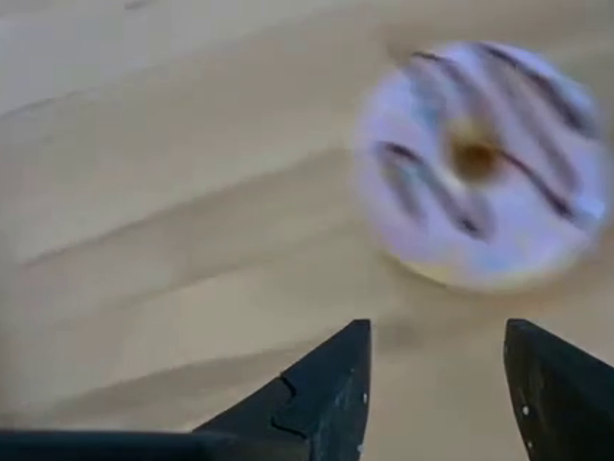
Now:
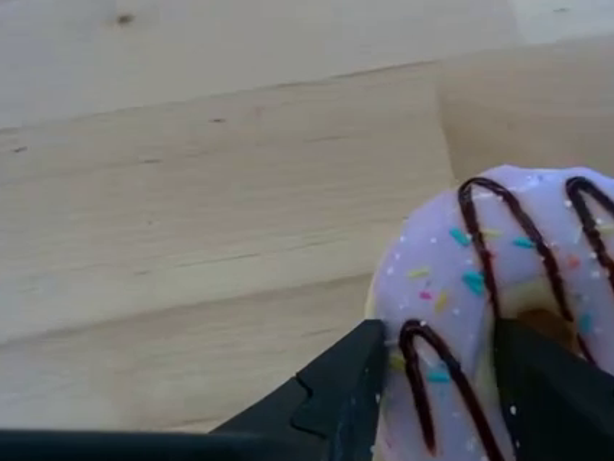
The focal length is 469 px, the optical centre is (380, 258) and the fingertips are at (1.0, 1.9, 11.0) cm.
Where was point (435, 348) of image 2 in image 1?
[409, 158]
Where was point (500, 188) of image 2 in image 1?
[437, 56]
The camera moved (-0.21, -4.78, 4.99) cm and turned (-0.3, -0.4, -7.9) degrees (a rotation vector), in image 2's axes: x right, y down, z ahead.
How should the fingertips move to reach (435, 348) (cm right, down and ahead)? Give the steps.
Match in image 1: (409, 158)
Lens distortion: small
Corrected for the turn = (409, 158) rotated by (0.3, 0.4, 7.9) degrees = (426, 161)
Disparity in y = 161 - 348 = -187 px
Pixels from centre = 161 - 258 = -97 px
Depth = (focal length × move down - pixels from centre × move ahead) / disparity = (469 × (-4.78) - (-97) × 4.99) / (-187) = (-2241.82 - (-484.03)) / (-187) = -1757.79 / (-187) = 9.4 cm
Right of the camera = (x - centre x) × depth / focal length = (435 - 380) × 9.4 / 469 = 1.1 cm
Down from the camera = (y - centre y) × depth / focal length = (348 - 258) × 9.4 / 469 = 1.8 cm
Offset = (right, down, depth) - fingertips = (1.1, 1.8, 9.4) - (1.0, 1.9, 11.0) = (0.1, -0.1, -1.6) cm
If I closed now, would that point be between the fingertips? yes
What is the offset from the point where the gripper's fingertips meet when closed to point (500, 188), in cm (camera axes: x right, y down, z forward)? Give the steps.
Match in image 1: (437, 56)
Lens distortion: small
Corrected for the turn = (437, 56) rotated by (0.3, 0.4, 7.9) degrees = (468, 63)
Disparity in y = 63 - 188 = -125 px
Pixels from centre = 63 - 258 = -195 px
Depth = (focal length × move down - pixels from centre × move ahead) / disparity = (469 × (-4.78) - (-195) × 4.99) / (-125) = (-2241.82 - (-973.05)) / (-125) = -1268.77 / (-125) = 10.2 cm
Right of the camera = (x - centre x) × depth / focal length = (500 - 380) × 10.2 / 469 = 2.6 cm
Down from the camera = (y - centre y) × depth / focal length = (188 - 258) × 10.2 / 469 = -1.5 cm
Offset = (right, down, depth) - fingertips = (2.6, -1.5, 10.2) - (1.0, 1.9, 11.0) = (1.6, -3.4, -0.8) cm
If I closed now, would that point be between the fingertips? no
